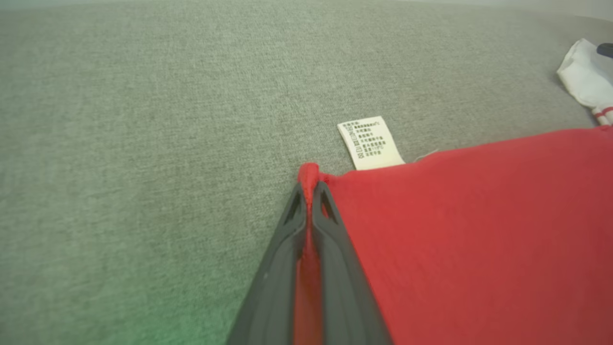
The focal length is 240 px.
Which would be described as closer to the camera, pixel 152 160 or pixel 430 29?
pixel 152 160

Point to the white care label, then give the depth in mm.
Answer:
(370, 142), 118 mm

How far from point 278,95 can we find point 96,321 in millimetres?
114

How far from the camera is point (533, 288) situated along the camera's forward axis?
9.6cm

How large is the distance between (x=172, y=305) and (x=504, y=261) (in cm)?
13.4

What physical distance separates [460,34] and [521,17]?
0.127 m

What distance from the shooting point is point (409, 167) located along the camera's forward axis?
11.5 cm

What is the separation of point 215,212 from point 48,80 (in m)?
0.110

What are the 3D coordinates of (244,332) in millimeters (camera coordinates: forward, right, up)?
(50, -14, -36)

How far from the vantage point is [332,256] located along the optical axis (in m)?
0.069

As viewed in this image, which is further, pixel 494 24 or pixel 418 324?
pixel 494 24

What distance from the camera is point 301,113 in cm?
11.9

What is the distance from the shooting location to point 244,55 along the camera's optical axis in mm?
134

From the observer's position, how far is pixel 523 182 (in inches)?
4.79

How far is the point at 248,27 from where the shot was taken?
0.488 feet

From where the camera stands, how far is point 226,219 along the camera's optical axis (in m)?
0.091

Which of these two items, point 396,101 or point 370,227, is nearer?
point 370,227

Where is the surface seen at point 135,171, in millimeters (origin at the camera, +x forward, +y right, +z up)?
(93, -69, -2)
